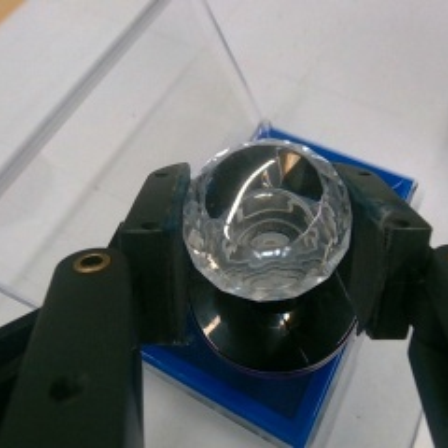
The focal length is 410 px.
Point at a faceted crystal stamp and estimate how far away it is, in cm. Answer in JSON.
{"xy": [267, 219], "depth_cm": 10.3}
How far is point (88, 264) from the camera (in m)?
0.078
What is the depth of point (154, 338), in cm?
8.8
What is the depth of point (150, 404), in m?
0.175
